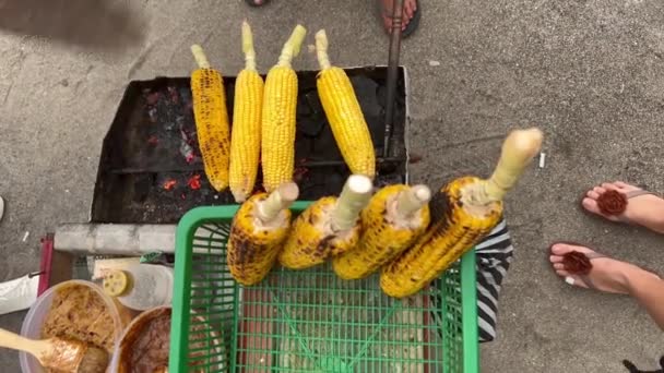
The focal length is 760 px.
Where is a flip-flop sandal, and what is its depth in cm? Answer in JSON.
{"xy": [621, 214], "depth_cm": 134.8}
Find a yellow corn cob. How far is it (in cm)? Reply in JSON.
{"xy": [246, 123], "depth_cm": 113.6}
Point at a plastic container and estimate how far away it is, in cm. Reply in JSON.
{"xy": [146, 286], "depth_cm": 110.3}
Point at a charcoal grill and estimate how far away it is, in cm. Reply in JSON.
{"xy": [176, 165], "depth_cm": 128.2}
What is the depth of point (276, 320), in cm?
105.6
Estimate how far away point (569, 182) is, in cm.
142.1
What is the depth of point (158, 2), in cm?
160.6
